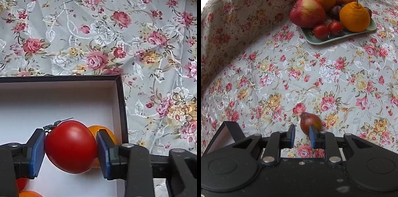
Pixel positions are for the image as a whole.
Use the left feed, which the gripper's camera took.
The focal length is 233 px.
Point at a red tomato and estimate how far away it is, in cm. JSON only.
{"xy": [70, 146], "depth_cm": 12.4}
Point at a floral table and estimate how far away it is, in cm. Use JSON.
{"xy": [70, 27], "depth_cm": 28.8}
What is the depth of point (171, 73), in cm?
27.2
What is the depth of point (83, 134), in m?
0.128
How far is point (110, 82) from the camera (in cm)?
23.4
